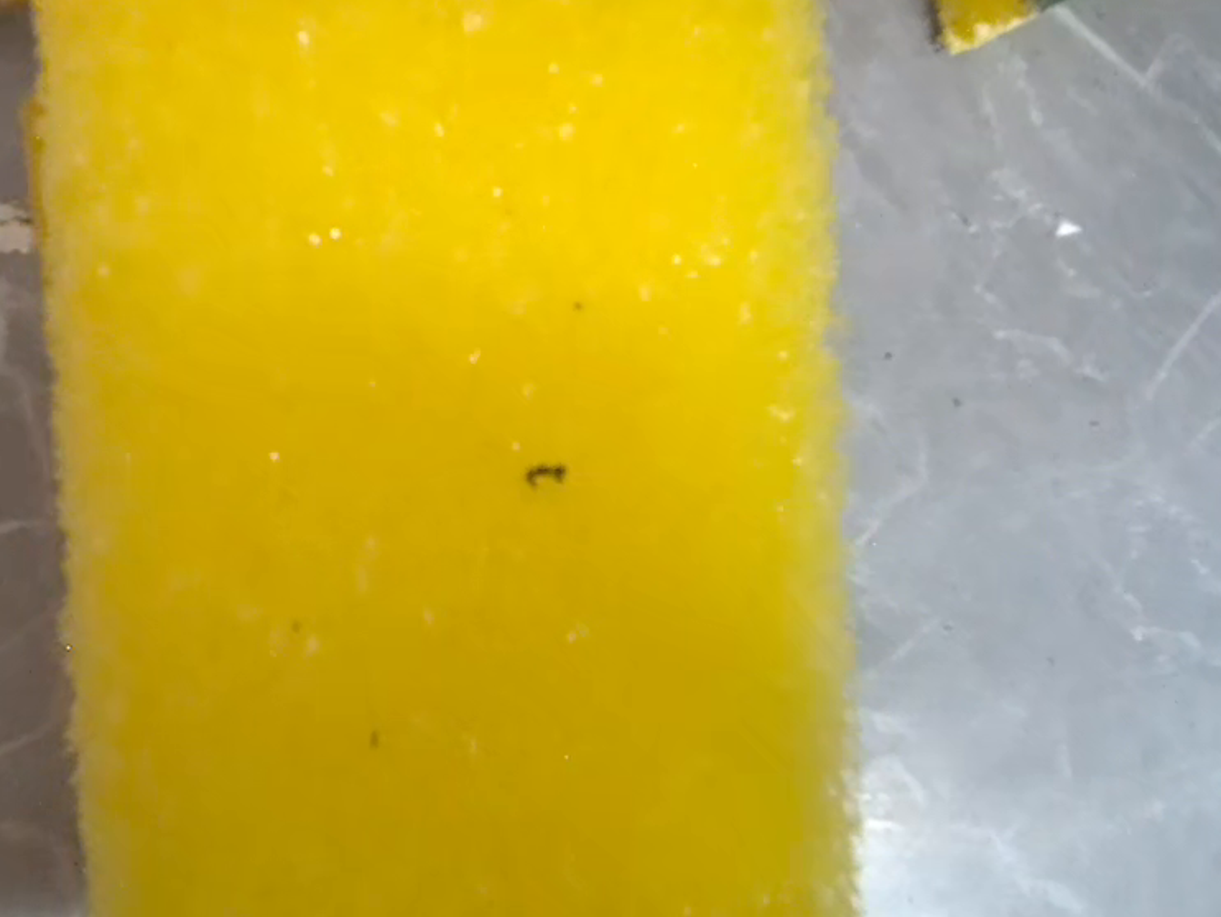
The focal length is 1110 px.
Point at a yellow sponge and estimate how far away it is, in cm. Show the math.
Location: (433, 157)
Edges: (67, 634), (841, 586)
Size in pixels = √((841 - 67)² + (634 - 586)²) = 775 px
Physical size ≈ 6.6 cm
Depth = focal length × physical size / size in pixels = 1110 × 6.6 / 775 = 9.5 cm
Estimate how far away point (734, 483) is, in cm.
9.7
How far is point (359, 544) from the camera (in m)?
0.09
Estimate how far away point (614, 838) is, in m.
0.10
